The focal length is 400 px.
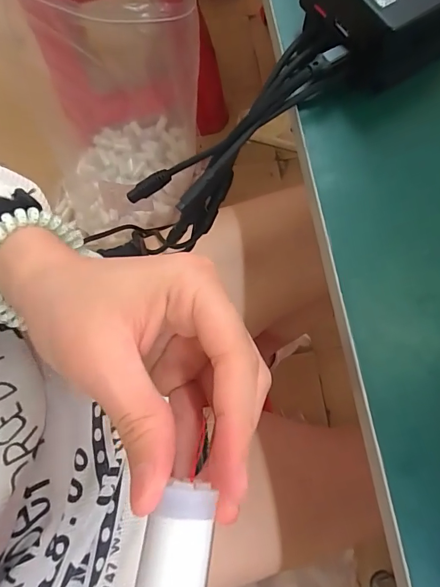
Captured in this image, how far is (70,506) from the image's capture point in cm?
28.7

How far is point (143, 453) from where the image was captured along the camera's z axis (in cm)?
13.4

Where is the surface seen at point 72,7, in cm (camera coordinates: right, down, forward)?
(-18.2, -35.7, 49.8)

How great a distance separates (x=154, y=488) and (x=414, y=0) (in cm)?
25.2

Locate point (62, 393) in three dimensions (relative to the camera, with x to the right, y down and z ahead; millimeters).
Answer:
(-107, 67, 296)

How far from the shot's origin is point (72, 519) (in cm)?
28.5

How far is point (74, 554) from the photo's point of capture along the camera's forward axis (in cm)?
30.0

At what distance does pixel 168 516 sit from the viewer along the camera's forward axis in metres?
0.125

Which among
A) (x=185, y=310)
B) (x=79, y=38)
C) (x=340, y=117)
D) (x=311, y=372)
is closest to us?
(x=185, y=310)

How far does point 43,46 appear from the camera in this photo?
0.580 m

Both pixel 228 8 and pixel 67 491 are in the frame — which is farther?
pixel 228 8

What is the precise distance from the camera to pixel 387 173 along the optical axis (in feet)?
0.979

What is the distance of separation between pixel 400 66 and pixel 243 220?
0.215 metres

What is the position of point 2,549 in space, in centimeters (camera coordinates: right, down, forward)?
(-12.5, 14.8, 26.0)

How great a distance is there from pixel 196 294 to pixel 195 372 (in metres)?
0.043

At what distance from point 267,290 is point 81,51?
0.453 metres

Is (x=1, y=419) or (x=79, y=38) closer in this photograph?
(x=1, y=419)

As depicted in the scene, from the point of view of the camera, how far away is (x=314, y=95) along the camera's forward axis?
0.773 feet

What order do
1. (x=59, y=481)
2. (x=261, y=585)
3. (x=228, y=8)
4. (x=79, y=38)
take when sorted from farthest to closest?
(x=228, y=8) → (x=261, y=585) → (x=79, y=38) → (x=59, y=481)

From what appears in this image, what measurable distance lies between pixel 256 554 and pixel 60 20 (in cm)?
65.3

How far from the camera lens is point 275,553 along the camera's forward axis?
0.390 metres

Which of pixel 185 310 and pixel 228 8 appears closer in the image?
pixel 185 310

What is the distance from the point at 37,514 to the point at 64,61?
0.597 metres
